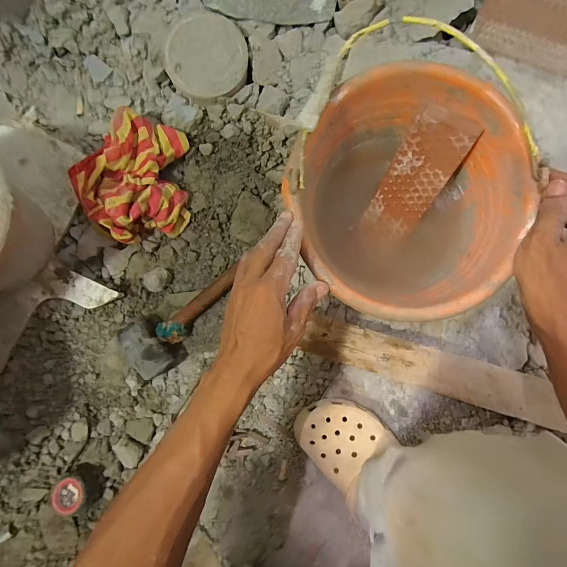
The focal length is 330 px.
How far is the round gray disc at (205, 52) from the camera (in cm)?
59.5
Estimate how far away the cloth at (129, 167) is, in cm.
54.7
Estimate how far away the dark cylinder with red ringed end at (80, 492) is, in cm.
52.7
